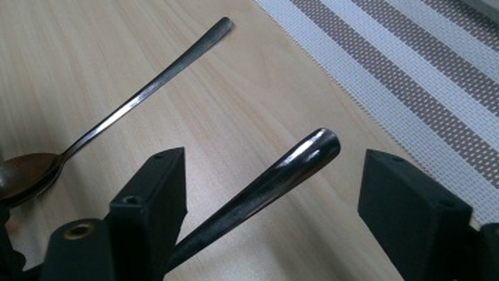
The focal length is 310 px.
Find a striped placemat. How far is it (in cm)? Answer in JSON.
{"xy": [438, 71], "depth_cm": 14.3}
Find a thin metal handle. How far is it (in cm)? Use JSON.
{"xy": [217, 31], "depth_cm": 18.8}
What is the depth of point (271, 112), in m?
0.161
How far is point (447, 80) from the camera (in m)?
0.140
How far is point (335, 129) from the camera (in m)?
0.149
